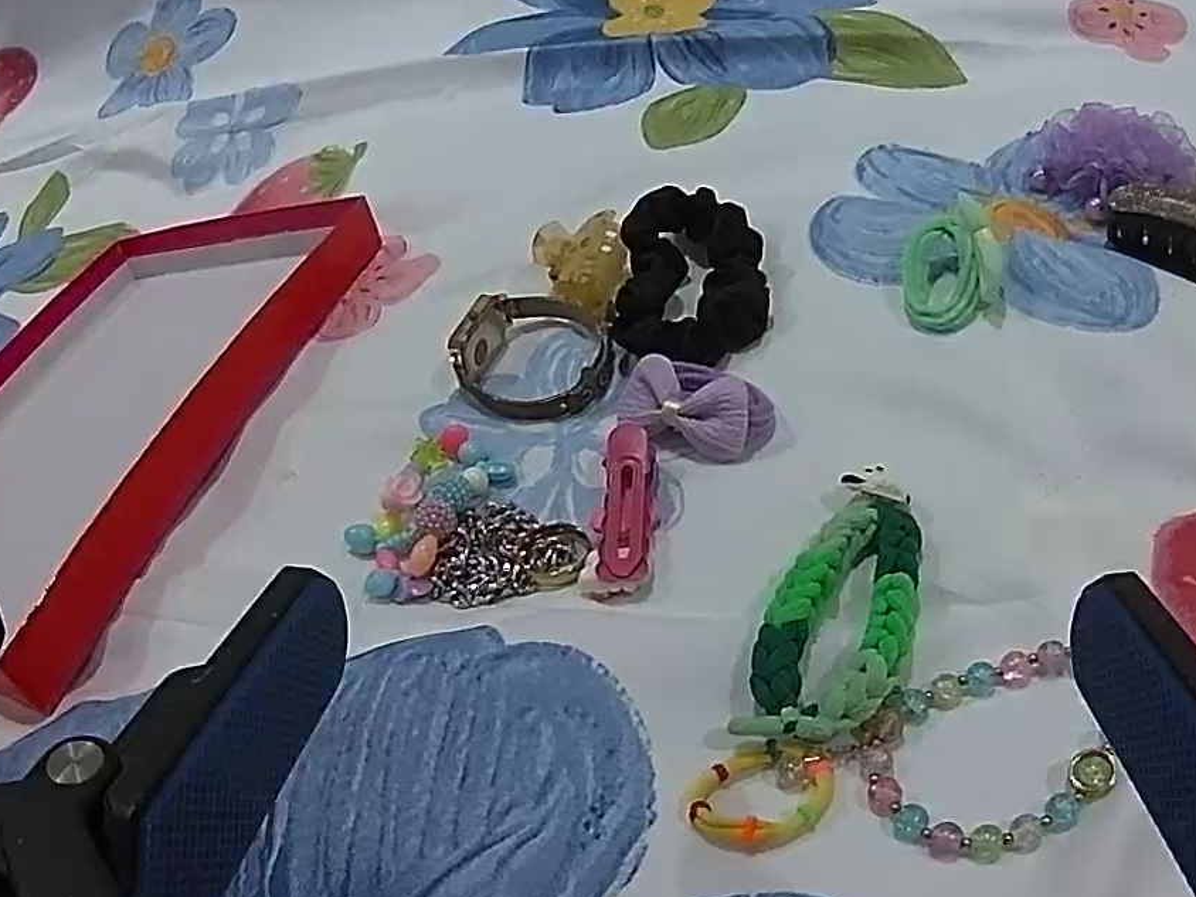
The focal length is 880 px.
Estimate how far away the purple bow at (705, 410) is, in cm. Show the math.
Physical span ≈ 5.2 cm
Endpoints: (630, 374), (767, 441)
Apparent span = √((767 − 630)² + (441 − 374)²) = 153 px
Depth = focal length × physical span ÷ apparent span = 880 × 5.2 ÷ 153 = 29.9 cm
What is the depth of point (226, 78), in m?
0.588
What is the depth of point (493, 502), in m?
0.277
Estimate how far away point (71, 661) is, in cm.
21.6
